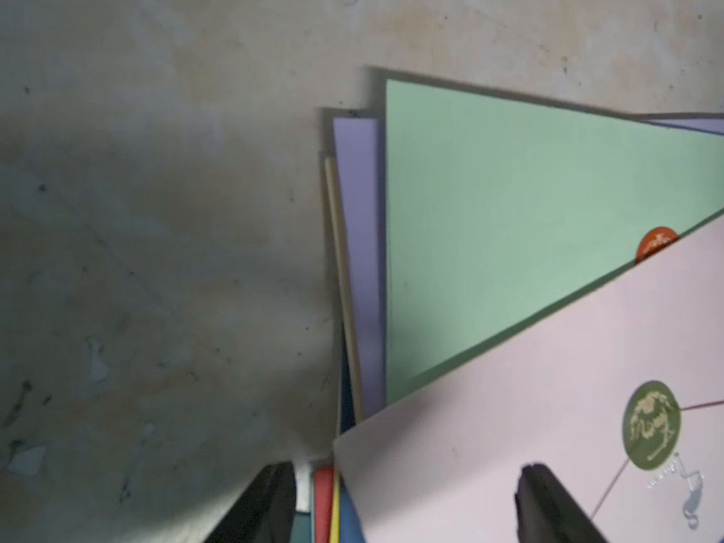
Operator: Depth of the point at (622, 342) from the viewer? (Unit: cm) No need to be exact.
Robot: 14 cm
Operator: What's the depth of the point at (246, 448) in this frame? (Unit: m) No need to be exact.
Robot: 0.12 m
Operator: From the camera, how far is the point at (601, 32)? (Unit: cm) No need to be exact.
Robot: 15 cm
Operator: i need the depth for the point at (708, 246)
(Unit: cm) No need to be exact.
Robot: 15 cm
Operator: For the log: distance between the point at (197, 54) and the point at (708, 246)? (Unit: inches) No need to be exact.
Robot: 8 in
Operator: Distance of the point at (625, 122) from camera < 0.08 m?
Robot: no
